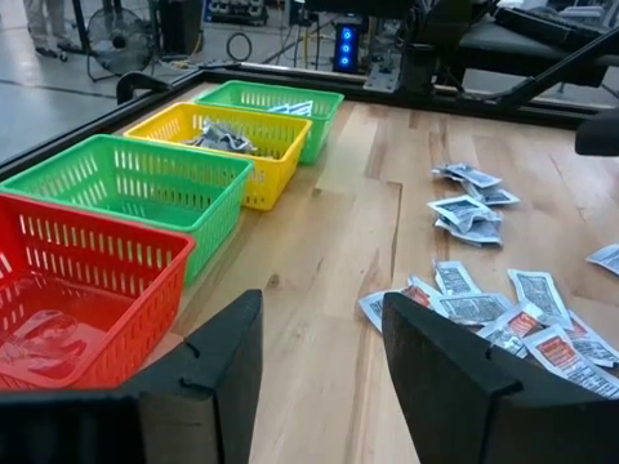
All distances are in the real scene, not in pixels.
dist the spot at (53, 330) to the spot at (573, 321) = 0.35 meters
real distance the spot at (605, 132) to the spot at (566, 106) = 0.46 meters
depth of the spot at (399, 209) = 0.41 meters
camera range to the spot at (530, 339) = 0.27 meters
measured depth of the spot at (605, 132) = 0.32 meters
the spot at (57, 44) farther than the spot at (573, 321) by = 4.05 meters
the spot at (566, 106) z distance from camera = 0.71 meters
